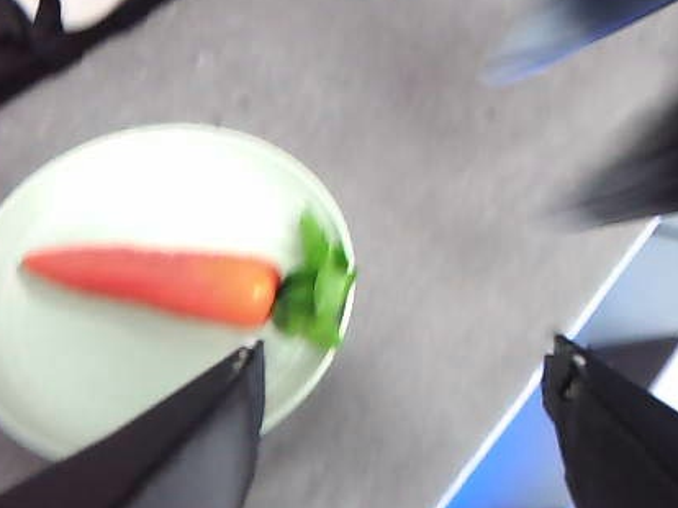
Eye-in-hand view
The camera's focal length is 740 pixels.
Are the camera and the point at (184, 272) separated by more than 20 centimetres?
Yes.
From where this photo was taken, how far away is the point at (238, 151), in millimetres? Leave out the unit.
442
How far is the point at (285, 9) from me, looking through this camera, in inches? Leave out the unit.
20.9
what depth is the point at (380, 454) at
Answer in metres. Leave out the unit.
0.386
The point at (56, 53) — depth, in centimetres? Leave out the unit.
48.5
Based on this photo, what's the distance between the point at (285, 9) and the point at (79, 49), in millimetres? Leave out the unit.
140
